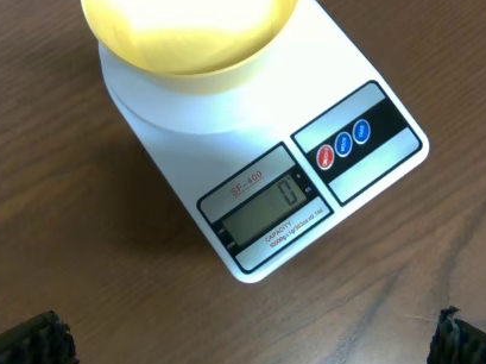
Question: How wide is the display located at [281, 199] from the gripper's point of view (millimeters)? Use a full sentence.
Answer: The width of the display located at [281, 199] is 20 mm.

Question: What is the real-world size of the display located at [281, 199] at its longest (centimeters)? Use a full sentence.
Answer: The overall length of the display located at [281, 199] works out to 5.1 cm.

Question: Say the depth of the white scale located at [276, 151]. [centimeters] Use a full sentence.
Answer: Looking through the camera, the white scale located at [276, 151] is about 24.2 cm away.

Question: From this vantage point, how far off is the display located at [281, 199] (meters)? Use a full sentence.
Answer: Along the camera's viewing axis, the display located at [281, 199] is 0.240 m out.

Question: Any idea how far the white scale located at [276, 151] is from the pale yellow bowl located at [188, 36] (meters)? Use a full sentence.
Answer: The distance from the white scale located at [276, 151] to the pale yellow bowl located at [188, 36] is 0.090 m.

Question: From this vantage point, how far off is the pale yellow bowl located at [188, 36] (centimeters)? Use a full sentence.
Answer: The z-distance from the camera to the pale yellow bowl located at [188, 36] is 23.8 cm.

